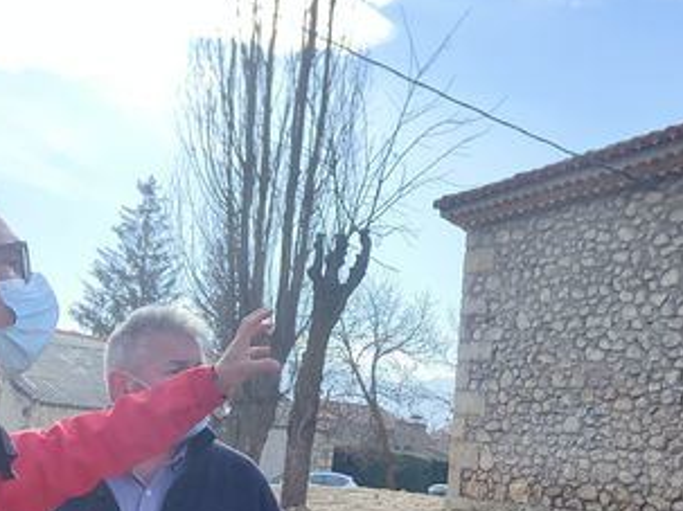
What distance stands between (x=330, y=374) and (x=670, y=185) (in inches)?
1086

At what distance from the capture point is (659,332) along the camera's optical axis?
1054 cm

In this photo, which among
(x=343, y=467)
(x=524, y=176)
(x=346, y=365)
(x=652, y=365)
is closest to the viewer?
(x=652, y=365)

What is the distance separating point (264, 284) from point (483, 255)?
290cm

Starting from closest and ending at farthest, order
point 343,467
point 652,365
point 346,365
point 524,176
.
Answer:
point 652,365 < point 524,176 < point 343,467 < point 346,365

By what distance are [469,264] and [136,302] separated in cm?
3008

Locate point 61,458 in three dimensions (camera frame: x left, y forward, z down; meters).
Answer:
(0.59, 2.20, 0.43)

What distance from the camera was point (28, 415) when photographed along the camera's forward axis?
101 ft

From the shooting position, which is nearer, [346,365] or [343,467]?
[343,467]

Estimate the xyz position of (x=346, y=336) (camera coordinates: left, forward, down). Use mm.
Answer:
(-198, 35739, 2874)

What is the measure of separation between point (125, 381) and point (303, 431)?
39.0 ft

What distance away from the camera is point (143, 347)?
2645 mm

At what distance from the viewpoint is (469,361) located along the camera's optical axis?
13.2m

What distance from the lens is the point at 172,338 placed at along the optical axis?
2.65m

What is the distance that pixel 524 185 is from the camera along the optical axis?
12.5m

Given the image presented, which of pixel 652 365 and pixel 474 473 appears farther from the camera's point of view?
pixel 474 473

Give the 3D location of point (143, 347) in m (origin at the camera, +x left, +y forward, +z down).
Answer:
(0.50, 2.65, 0.24)

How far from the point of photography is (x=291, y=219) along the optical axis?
13.4 m

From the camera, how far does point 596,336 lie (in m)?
11.3

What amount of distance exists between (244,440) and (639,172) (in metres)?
6.16

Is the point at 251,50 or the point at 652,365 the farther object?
the point at 251,50

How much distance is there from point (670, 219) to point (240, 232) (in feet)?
18.3

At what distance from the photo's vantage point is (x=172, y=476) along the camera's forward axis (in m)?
2.44
